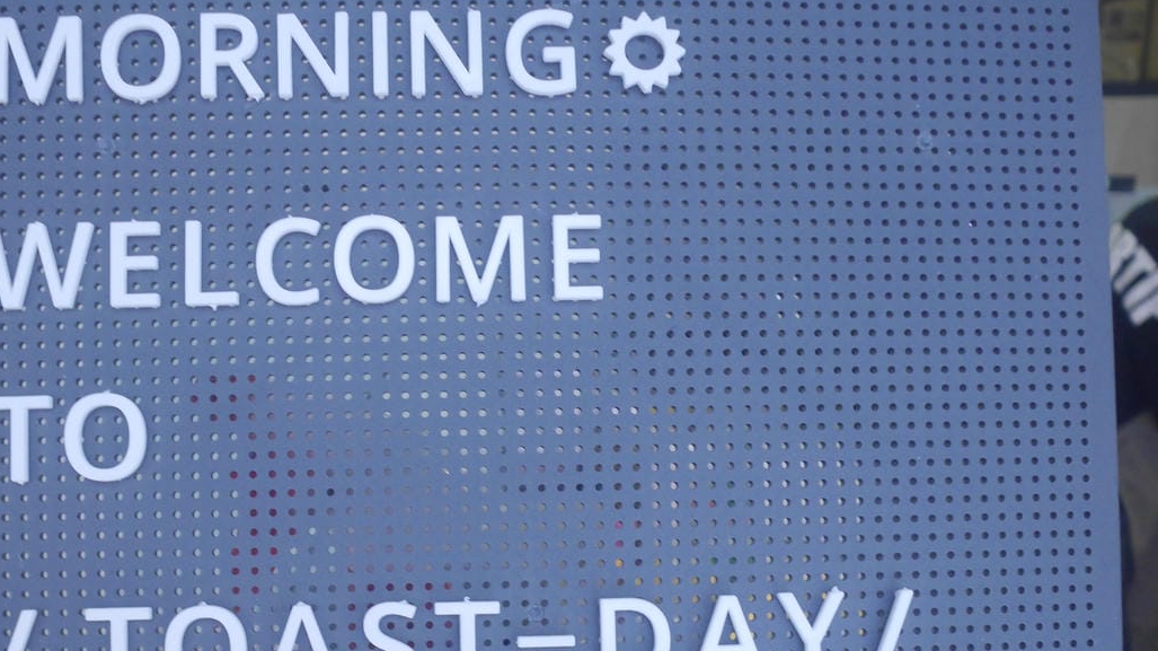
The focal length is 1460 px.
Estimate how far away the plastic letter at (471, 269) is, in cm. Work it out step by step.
Opposite edges: (436, 262), (525, 262)
Physical span ≈ 2.2 cm
Span in pixels = 525 - 436 = 89 px
Distance from the camera = focal length · physical span / span in pixels = 1460 · 2.2 / 89 = 36.1 cm
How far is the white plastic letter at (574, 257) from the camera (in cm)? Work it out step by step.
Opposite edges: (576, 213), (578, 301)
Physical span ≈ 2.1 cm
Span in pixels = √((578 - 576)² + (301 - 213)²) = 88 px
Distance from the camera = focal length · physical span / span in pixels = 1460 · 2.1 / 88 = 34.8 cm
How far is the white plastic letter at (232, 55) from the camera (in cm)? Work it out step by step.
Opposite edges: (213, 13), (213, 99)
Physical span ≈ 2.1 cm
Span in pixels = 99 - 13 = 86 px
Distance from the camera = focal length · physical span / span in pixels = 1460 · 2.1 / 86 = 35.7 cm
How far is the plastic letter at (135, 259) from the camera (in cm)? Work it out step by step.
Opposite edges: (135, 221), (134, 308)
Physical span ≈ 2.1 cm
Span in pixels = √((135 - 134)² + (308 - 221)²) = 87 px
Distance from the camera = focal length · physical span / span in pixels = 1460 · 2.1 / 87 = 35.2 cm
